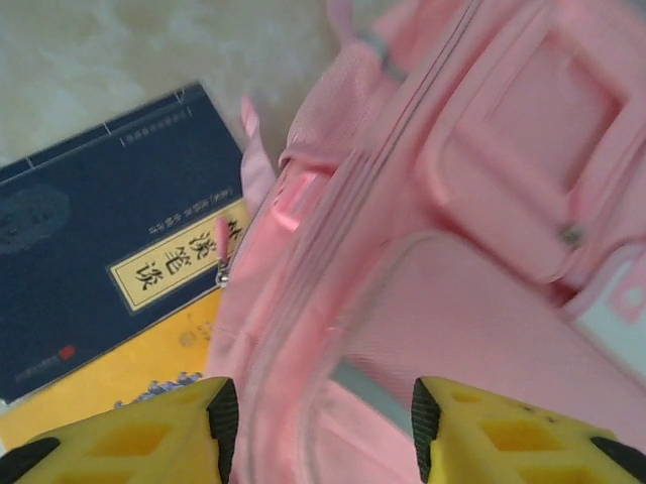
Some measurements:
> The surface at 418,412 or the surface at 418,92: which one is nearer the camera? Tell me briefly.
The surface at 418,412 is closest.
> The surface at 204,159 or the surface at 67,341: which one is nearer the camera? Tell me briefly.
The surface at 67,341 is closest.
> Give me the depth of the surface at 236,247. Tell me briefly.
It's about 9.1 inches away.
> What's the depth to the surface at 27,359? Tell me briefly.
The surface at 27,359 sits about 8.6 inches away.
